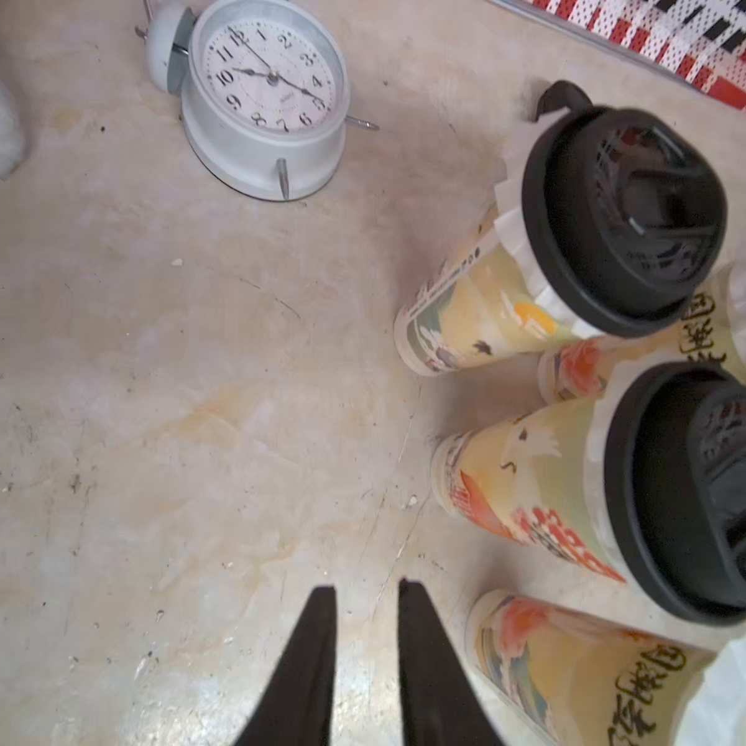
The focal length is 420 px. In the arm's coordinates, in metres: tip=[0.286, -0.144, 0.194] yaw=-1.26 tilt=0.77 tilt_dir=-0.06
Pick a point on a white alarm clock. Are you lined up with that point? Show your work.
White alarm clock: at (252, 63)
Where the gripper would land if lowered straight down: (267, 523)
Offset right in the image ~ -0.029 m
Offset up in the image ~ 0.274 m
Image right, in the arm's axes = (cos(yaw), sin(yaw)) = (cos(-1.26), sin(-1.26)) = (0.306, -0.952)
Image up, in the arm's axes = (-sin(yaw), cos(yaw)) = (0.952, 0.306)
Move = offset right * image right + offset up * image up = -0.029 * (0.306, -0.952) + 0.274 * (0.952, 0.306) = (0.252, 0.111) m
Goal = tip + move = (0.286, -0.144) + (0.252, 0.111) = (0.538, -0.033) m
Distance to move = sqrt(0.252**2 + 0.111**2) = 0.275 m
Lined up (within 0.02 m)? 0.275 >= 0.02, so no
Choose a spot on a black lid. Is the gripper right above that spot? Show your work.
Black lid: at (708, 511)
Where the gripper would land if lowered straight down: (267, 523)
Offset right in the image ~ 0.108 m
Offset up in the image ~ 0.017 m
Image right, in the arm's axes = (cos(yaw), sin(yaw)) = (cos(-1.26), sin(-1.26)) = (0.306, -0.952)
Image up, in the arm's axes = (-sin(yaw), cos(yaw)) = (0.952, 0.306)
Move = offset right * image right + offset up * image up = 0.108 * (0.306, -0.952) + 0.017 * (0.952, 0.306) = (0.049, -0.098) m
Goal = tip + move = (0.286, -0.144) + (0.049, -0.098) = (0.335, -0.242) m
Distance to move = sqrt(0.049**2 + (-0.098)**2) = 0.110 m
Lined up (within 0.02 m)? 0.110 >= 0.02, so no
